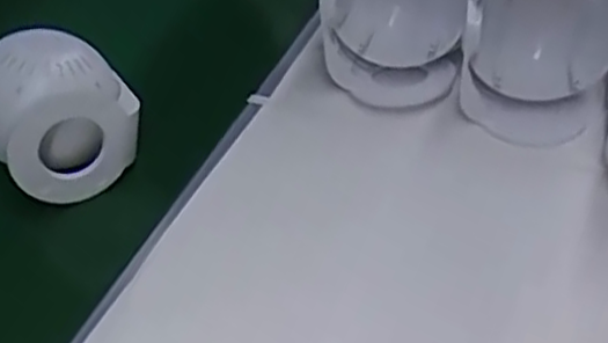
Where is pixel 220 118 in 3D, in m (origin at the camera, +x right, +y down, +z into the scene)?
(-0.107, -0.068, 1.039)

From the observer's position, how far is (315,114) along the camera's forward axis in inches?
24.64

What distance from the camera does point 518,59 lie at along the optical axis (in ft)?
1.935

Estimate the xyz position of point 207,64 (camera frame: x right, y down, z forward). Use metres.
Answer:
(-0.123, -0.137, 1.031)

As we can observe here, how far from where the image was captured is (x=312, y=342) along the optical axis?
1.734 feet

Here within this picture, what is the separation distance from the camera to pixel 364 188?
0.576 m

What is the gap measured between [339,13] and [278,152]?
0.119 m

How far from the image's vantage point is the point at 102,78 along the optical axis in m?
0.579

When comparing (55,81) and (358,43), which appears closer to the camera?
(55,81)

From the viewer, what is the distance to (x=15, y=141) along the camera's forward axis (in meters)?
0.536

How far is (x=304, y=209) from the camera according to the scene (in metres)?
0.578

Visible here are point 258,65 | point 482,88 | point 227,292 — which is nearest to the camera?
point 227,292

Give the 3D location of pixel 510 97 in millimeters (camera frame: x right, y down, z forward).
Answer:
(152, -54, 600)

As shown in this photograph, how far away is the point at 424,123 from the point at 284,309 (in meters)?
0.177

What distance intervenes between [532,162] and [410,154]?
0.085 meters

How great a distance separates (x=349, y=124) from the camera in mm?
614

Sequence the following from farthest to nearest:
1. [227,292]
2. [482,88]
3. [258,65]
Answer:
[258,65] > [482,88] > [227,292]

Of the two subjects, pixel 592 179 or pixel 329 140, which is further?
pixel 329 140

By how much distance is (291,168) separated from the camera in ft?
1.965

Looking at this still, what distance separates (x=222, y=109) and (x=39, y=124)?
1.663ft

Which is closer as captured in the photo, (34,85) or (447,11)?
(34,85)

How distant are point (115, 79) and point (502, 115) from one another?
285 millimetres

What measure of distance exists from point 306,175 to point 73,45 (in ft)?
0.625
